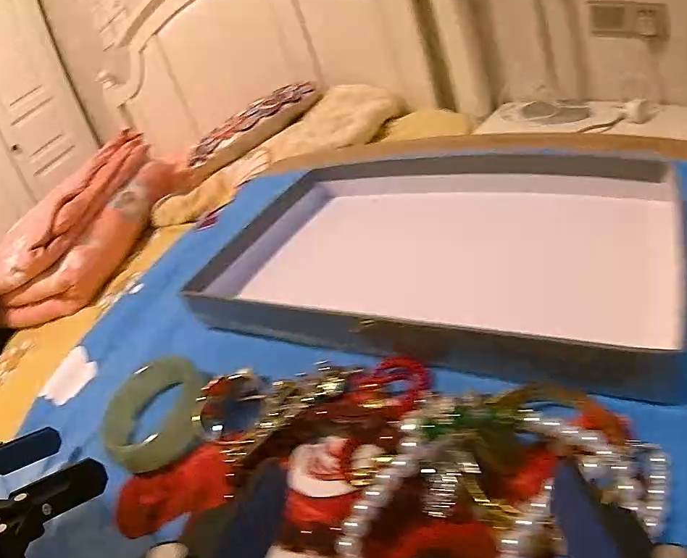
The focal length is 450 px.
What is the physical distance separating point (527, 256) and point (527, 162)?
85 mm

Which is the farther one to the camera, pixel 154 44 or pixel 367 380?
pixel 154 44

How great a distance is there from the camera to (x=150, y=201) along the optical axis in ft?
3.853

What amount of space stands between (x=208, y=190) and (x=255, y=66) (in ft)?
1.678

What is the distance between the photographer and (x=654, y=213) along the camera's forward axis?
0.230 metres

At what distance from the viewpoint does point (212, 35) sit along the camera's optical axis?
126.3 centimetres

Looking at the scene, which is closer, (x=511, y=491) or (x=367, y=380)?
(x=511, y=491)

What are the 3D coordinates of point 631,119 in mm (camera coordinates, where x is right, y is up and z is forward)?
(537, 339, 704)

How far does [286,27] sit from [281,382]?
120.0 centimetres

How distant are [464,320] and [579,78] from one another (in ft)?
3.073

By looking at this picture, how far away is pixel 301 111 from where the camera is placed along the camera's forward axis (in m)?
1.030

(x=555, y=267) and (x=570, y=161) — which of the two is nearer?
(x=555, y=267)

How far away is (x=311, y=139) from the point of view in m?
0.939

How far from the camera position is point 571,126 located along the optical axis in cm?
75.3

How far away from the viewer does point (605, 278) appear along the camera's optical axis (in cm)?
20.4

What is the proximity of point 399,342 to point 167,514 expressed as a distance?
145mm

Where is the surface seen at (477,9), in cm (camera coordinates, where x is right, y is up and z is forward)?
(27.8, 65.1, 88.6)

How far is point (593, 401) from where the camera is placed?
15.2 centimetres

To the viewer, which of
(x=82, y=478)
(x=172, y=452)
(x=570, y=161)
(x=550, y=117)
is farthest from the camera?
(x=550, y=117)

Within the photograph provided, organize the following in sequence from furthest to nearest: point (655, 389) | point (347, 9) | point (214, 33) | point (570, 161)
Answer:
point (214, 33) > point (347, 9) > point (570, 161) > point (655, 389)

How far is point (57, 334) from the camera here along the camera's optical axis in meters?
0.929

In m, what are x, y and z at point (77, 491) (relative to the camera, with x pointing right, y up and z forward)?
(-0.131, -0.091, 0.167)

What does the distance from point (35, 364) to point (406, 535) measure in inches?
41.54
